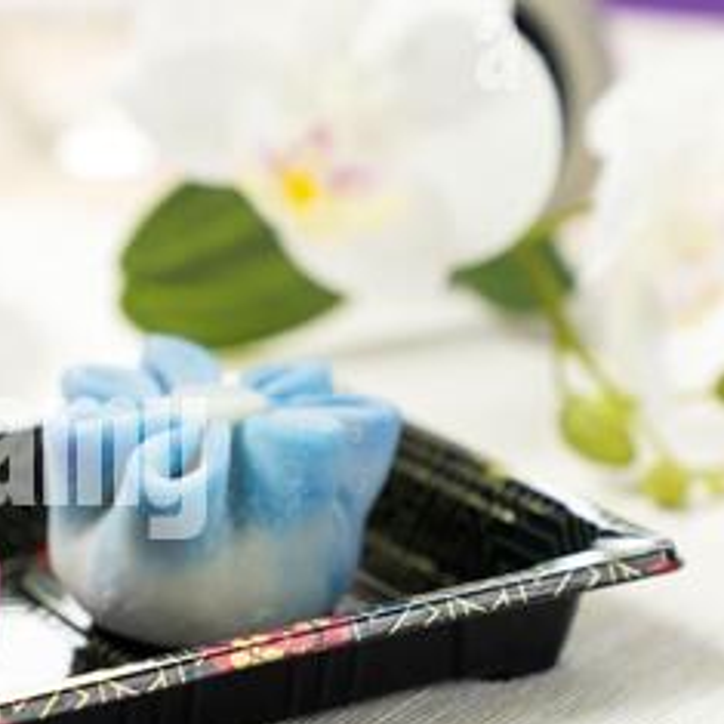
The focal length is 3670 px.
Is the light blue wagashi sweet seen at <211, 494> nearer to the camera than the green leaf seen at <214, 272>, or the other way round? light blue wagashi sweet
Determine whether the black lacquer tray seen at <32, 679> is located at a distance greater than 800 mm from the camera. Reply YES or NO. NO
depth from camera for the spot at <32, 620>
(in mm) Number only. 528
how far apart the black lacquer tray seen at <32, 679> and the green leaf seen at <214, 272>
(in mm) Number only. 147
Compared with the spot at <512, 620>, is the spot at <639, 248> closer to the camera? Reply YES or NO. NO
I'd like the distance from the camera to the spot at <300, 500>. (in mm) Number only. 505
Between the light blue wagashi sweet seen at <211, 494> and the spot at <512, 620>, what's the distance in mm? Number only. 46
how far is it the spot at <32, 620> to the spot at <639, 248>
(in mm) Number only. 133
